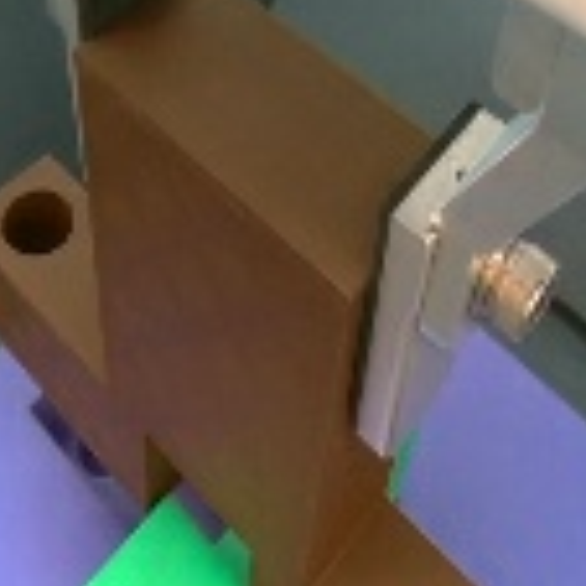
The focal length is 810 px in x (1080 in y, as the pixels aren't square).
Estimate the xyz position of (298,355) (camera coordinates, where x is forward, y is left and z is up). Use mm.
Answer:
(126, -1, -7)

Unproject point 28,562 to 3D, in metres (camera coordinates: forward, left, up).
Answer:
(0.242, 0.083, -0.063)

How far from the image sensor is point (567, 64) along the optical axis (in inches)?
3.72

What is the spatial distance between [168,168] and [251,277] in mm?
19

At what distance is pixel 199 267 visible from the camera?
0.136 m

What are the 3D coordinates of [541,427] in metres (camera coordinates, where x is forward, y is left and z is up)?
(0.283, -0.084, -0.035)

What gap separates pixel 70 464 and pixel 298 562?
13.0 cm

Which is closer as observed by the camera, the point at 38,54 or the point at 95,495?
the point at 95,495

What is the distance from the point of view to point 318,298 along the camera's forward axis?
0.383 ft

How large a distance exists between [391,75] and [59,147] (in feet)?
0.529

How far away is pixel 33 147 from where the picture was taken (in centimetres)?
36.2

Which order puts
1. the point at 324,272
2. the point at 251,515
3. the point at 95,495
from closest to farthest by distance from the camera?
the point at 324,272 → the point at 251,515 → the point at 95,495

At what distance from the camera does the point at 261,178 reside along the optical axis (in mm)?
124

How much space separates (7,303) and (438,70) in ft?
0.814

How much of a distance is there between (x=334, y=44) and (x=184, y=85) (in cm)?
30.1

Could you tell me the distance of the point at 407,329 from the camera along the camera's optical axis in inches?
4.49

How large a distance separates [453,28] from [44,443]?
24.0 cm

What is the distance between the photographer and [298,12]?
1.430ft

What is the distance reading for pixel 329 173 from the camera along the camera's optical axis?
0.126 meters

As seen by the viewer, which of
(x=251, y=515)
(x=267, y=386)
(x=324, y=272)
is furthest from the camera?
(x=251, y=515)

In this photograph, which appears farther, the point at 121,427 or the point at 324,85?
the point at 121,427

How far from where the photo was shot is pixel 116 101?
133mm
